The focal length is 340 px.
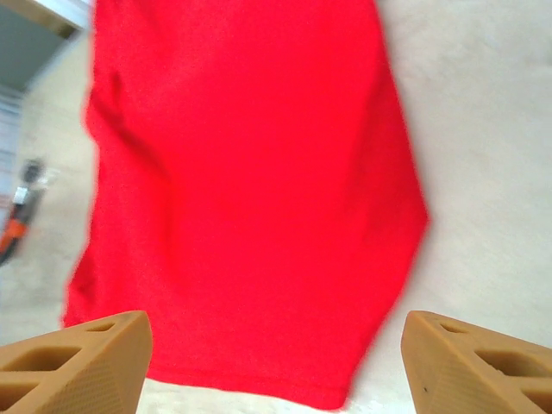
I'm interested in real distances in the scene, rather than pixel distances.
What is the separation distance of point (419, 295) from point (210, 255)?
7.10 inches

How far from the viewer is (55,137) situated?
612mm

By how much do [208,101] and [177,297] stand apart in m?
0.20

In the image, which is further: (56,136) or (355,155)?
(56,136)

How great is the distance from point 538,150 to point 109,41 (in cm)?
53.7

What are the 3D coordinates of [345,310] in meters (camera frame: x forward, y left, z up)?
(0.235, -0.049, -0.073)

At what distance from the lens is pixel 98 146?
1.482 feet

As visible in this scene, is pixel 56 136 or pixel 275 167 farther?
pixel 56 136

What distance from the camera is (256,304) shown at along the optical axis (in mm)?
276

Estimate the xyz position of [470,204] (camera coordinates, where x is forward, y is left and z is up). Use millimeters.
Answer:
(211, -123, 0)

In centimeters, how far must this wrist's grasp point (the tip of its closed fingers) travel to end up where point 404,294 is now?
15.9

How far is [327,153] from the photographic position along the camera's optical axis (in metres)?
0.26

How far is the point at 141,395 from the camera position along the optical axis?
0.36 metres

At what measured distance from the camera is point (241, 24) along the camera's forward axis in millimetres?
335

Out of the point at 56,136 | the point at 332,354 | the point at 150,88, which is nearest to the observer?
the point at 332,354

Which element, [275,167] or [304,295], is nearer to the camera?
[304,295]

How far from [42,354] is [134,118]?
15.01 inches

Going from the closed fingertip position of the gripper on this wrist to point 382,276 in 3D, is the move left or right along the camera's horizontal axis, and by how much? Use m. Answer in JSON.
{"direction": "right", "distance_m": 0.072}

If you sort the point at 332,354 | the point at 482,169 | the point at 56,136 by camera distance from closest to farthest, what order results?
the point at 482,169 < the point at 332,354 < the point at 56,136

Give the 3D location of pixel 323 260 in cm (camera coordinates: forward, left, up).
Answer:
(25.1, -3.6, -4.1)

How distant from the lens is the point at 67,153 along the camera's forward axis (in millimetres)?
568

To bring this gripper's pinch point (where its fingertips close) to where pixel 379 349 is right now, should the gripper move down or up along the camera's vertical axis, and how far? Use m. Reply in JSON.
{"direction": "down", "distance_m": 0.064}

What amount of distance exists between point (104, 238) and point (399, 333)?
1.155 ft

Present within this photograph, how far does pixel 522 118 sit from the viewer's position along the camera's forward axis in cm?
20.2

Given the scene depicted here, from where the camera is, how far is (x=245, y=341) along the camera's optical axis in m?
0.28

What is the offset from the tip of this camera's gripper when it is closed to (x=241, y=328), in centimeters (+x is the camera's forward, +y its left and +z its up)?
(18.9, 2.8, -6.9)

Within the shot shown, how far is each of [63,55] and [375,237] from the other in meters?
0.72
